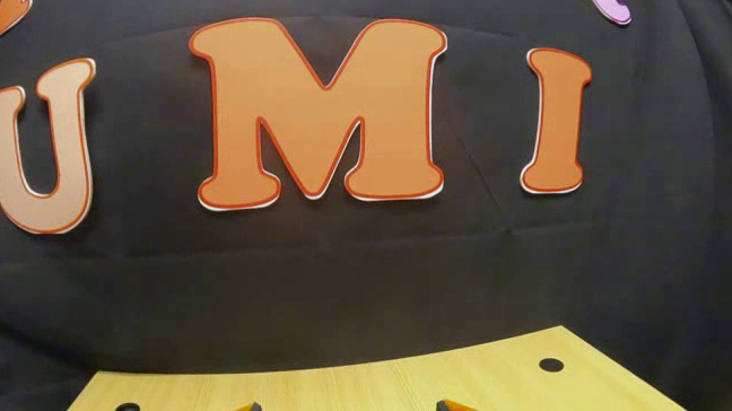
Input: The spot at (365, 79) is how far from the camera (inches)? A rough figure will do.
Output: approximately 19 inches
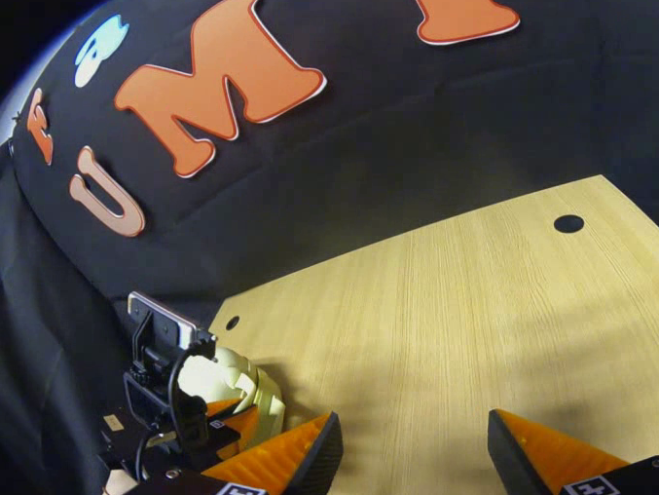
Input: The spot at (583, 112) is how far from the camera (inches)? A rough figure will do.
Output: approximately 14 inches
